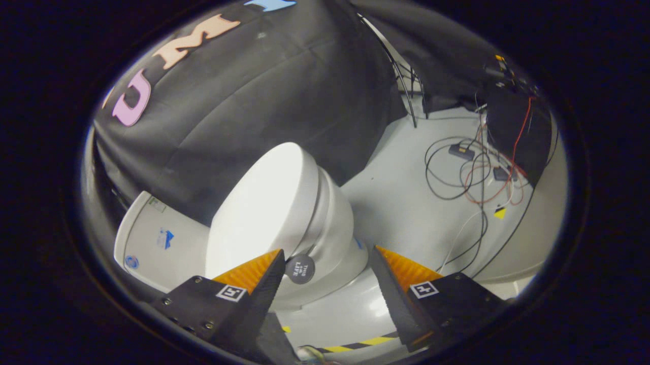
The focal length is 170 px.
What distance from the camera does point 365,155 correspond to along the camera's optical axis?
2.744 feet

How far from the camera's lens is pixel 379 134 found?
32.50 inches

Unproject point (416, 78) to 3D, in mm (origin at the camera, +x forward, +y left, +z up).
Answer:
(710, -558, 810)

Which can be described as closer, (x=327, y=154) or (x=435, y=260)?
(x=435, y=260)

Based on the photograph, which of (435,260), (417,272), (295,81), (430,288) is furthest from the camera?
(295,81)

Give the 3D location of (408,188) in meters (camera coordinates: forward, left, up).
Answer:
(0.600, -0.312, 0.004)

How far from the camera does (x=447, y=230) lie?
40.9 cm

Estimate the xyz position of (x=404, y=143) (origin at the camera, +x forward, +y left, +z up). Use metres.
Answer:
(0.759, -0.389, 0.267)

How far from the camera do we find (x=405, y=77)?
0.734 meters

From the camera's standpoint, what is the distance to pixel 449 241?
0.383 meters

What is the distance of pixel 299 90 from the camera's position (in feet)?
1.714

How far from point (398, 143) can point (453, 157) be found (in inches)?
12.50

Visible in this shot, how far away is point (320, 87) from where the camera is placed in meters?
0.539

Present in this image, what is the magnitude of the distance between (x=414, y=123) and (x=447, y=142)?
0.847 feet

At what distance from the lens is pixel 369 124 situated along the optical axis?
74.1 cm

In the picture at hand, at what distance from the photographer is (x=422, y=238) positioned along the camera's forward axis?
44.7cm

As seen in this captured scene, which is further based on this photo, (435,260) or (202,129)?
(202,129)

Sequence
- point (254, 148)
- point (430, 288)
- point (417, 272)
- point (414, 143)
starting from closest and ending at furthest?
1. point (430, 288)
2. point (417, 272)
3. point (254, 148)
4. point (414, 143)

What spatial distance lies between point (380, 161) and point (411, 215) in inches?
14.37

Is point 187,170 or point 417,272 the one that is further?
point 187,170

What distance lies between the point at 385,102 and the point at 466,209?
695 mm

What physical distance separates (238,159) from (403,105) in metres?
0.985

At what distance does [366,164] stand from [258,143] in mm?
535
